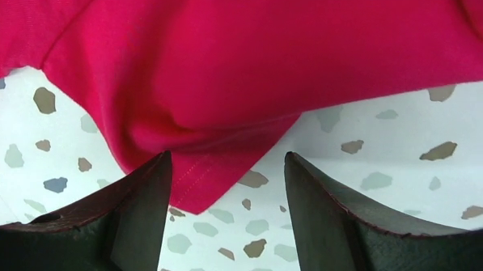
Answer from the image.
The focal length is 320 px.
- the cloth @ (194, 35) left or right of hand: left
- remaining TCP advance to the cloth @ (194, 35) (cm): 3
